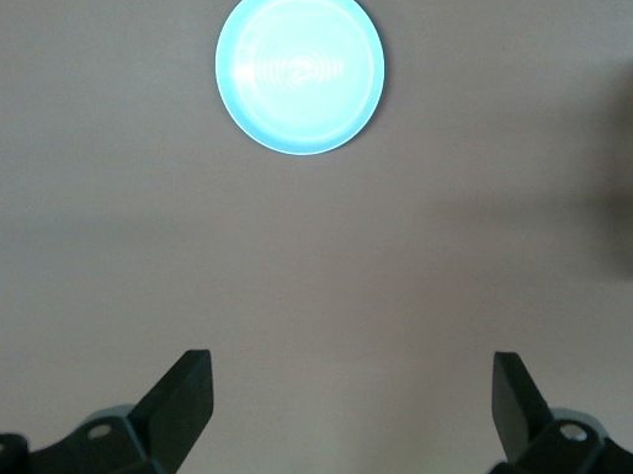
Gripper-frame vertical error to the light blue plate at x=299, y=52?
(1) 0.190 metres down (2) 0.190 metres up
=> (2)
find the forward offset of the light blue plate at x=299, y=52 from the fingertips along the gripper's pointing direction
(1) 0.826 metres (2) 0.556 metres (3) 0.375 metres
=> (3)
